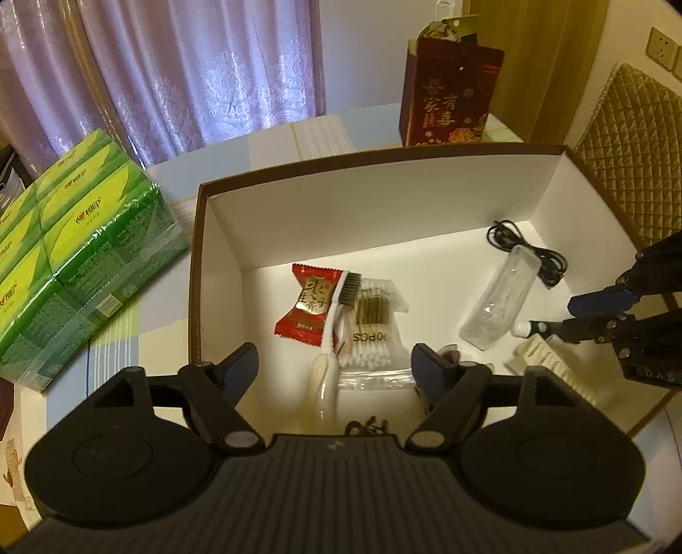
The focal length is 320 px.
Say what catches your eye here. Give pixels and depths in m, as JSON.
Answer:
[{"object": "box", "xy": [374, 200], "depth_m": 0.259}, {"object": "desk", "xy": [273, 141], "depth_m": 0.427}, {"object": "green tissue pack", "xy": [72, 239], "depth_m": 0.217}, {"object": "toothbrush", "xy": [324, 376], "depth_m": 0.237}, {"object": "small white-capped tube", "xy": [526, 328], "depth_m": 0.248}, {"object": "swab bag", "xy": [373, 328], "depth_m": 0.238}]

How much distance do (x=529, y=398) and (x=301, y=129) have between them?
458mm

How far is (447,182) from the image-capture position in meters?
0.255

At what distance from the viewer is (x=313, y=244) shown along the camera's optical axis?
0.292 meters

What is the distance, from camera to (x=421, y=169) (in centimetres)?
23.9

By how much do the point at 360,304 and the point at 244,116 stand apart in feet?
4.116

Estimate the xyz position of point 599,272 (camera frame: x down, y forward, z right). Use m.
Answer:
(0.001, 0.228, 0.255)

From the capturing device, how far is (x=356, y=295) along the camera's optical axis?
0.255 metres

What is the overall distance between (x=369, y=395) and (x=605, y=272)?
24.9 cm

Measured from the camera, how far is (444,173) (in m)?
0.247

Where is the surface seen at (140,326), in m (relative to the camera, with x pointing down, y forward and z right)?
(0.055, 0.274, -0.196)

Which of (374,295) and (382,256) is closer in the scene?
(374,295)

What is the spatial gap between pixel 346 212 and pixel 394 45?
113.3 cm

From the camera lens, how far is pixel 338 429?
22.3 centimetres

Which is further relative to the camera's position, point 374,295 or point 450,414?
point 374,295

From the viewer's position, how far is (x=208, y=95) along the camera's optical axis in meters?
1.079

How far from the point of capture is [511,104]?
1.811ft
